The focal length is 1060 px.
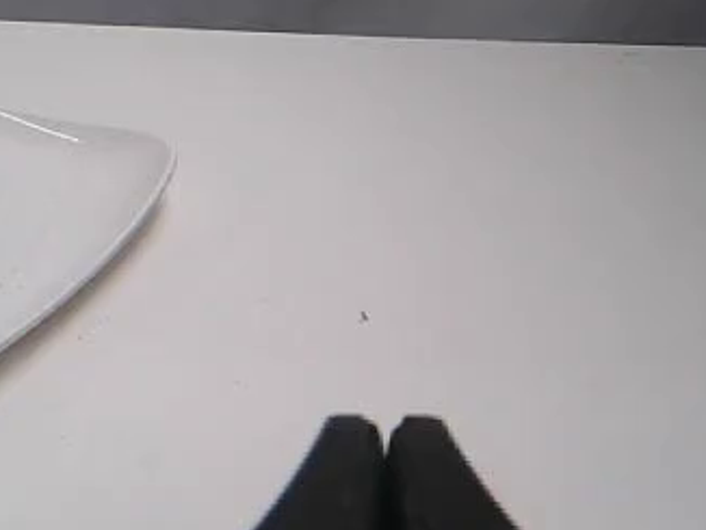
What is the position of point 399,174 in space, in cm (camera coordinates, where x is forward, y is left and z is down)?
(53.6, -2.3, -4.6)

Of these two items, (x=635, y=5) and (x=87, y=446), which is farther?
(x=635, y=5)

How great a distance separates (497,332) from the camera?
43.3 cm

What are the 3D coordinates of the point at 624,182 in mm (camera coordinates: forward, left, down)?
(535, -137, -41)

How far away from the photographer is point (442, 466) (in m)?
0.103

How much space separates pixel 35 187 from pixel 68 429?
0.527 ft

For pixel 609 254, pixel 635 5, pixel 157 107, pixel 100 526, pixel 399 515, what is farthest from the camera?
pixel 635 5

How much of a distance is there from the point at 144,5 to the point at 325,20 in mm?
150

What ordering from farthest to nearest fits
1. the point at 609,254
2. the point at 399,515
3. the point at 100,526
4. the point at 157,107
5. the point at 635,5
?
the point at 635,5
the point at 157,107
the point at 609,254
the point at 100,526
the point at 399,515

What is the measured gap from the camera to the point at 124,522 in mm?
347

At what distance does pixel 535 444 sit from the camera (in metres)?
0.381

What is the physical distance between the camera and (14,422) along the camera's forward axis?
0.383 m

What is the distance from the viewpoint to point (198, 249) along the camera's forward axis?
0.475 meters

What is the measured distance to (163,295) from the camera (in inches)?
17.55

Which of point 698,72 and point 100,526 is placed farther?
point 698,72

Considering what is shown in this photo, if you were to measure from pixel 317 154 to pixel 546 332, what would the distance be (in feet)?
0.568

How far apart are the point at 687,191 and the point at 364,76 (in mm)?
201

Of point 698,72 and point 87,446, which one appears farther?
point 698,72

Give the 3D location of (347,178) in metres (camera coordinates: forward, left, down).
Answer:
(0.530, 0.003, -0.043)

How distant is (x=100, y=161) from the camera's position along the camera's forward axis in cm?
51.6

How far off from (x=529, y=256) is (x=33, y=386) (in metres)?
0.218

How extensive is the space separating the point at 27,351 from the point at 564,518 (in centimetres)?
21.0

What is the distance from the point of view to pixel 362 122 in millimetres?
580
